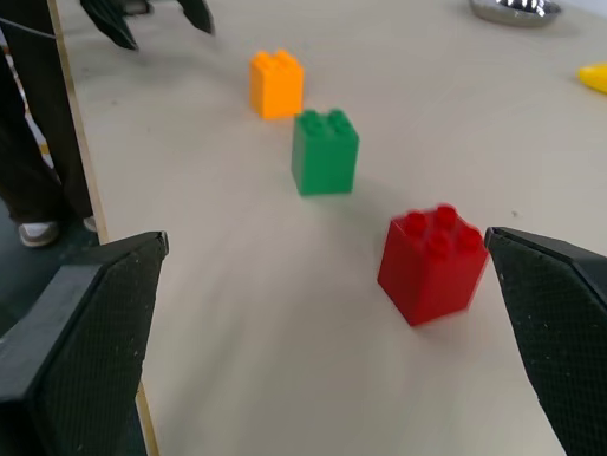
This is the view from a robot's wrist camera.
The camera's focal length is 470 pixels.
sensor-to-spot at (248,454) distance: 6.2in
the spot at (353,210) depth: 10.6in
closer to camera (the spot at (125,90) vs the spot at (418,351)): the spot at (418,351)
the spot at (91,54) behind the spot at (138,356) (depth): 13.1in
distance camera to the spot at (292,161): 11.5in
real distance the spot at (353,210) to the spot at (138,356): 7.7in
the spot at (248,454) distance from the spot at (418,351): 3.1in
